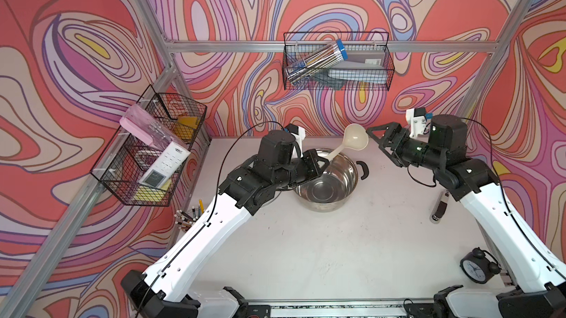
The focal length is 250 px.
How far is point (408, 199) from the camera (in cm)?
102.0
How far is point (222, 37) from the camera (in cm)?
90.5
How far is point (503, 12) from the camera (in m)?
0.841
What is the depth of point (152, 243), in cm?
86.5
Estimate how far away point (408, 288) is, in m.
0.808
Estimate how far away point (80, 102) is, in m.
0.598
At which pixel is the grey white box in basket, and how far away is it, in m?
(367, 65), 0.900 m
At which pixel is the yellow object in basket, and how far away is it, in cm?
(185, 126), 79.2 cm
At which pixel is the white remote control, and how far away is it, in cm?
(170, 159), 69.3 cm
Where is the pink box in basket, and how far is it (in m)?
(136, 118), 0.752 m
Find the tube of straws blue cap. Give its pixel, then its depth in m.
(335, 53), 0.789 m
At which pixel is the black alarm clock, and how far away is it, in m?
(469, 263), 0.813 m
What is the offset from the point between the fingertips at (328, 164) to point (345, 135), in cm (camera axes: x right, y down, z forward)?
6.1, -9.2, 14.2
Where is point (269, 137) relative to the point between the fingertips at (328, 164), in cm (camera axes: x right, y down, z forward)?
-12.2, -5.4, -19.0
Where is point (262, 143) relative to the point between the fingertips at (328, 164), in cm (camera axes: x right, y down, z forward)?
-13.5, -4.3, -19.2
